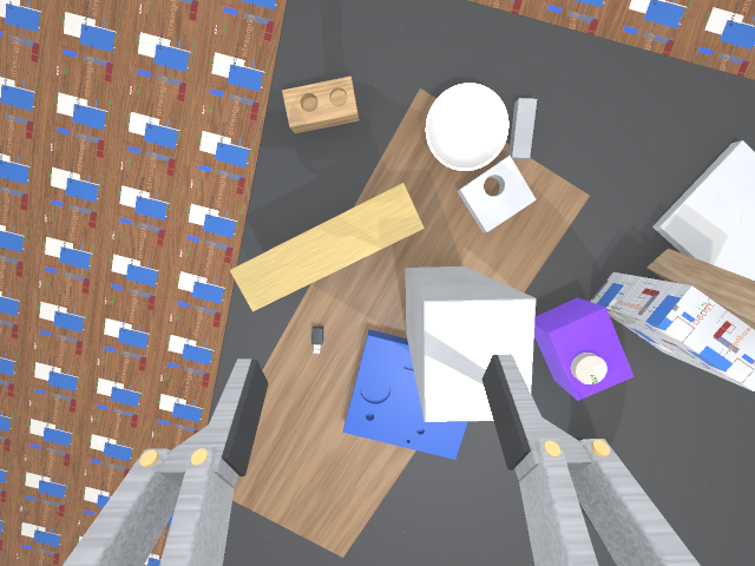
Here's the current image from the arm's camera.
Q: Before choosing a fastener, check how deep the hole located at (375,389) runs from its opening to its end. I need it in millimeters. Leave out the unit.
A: 4
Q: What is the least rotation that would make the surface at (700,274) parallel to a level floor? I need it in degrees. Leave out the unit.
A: 90
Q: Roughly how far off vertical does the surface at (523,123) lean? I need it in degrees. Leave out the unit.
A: 89
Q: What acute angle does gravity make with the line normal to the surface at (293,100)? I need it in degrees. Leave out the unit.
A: 0
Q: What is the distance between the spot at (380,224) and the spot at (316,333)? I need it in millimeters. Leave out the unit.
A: 174
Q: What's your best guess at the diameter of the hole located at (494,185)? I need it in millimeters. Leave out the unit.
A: 24
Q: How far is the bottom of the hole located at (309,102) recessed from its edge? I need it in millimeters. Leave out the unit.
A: 11
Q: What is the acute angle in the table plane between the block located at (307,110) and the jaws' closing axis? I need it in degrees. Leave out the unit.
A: 9
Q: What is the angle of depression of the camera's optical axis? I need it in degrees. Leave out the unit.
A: 81
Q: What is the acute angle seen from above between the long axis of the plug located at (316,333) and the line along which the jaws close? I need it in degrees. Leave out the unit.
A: 86
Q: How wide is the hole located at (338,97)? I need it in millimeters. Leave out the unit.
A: 19
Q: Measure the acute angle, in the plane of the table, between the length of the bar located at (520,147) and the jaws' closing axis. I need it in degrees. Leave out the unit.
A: 86
